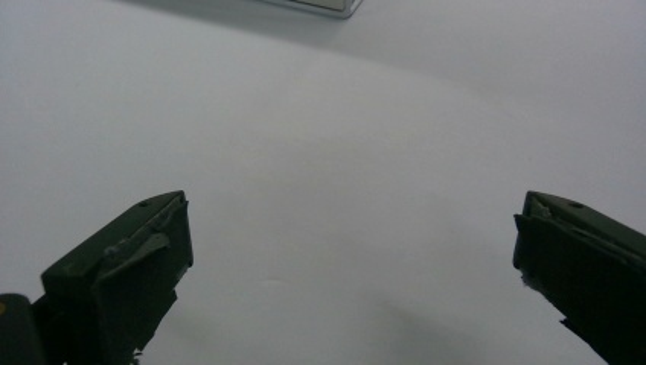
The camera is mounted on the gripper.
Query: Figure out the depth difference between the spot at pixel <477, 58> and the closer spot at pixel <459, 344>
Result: 10.5 cm
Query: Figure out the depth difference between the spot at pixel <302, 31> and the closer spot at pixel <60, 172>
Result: 7.7 cm
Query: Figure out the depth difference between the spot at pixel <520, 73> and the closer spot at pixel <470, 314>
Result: 8.9 cm
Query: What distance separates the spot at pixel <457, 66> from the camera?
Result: 22.5 cm
